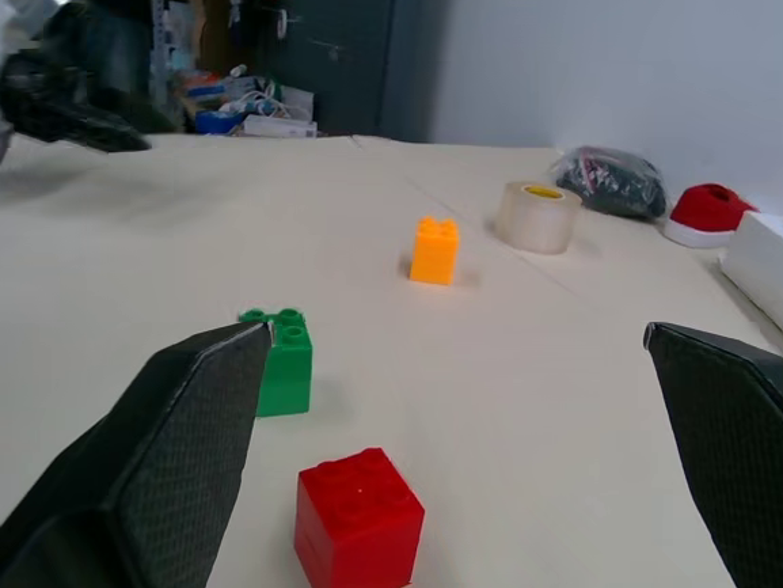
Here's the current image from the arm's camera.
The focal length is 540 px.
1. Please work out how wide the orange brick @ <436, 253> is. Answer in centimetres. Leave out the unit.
2.9
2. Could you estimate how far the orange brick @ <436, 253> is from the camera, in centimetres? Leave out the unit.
38.8
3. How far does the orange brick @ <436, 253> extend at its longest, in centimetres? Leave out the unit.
4.6
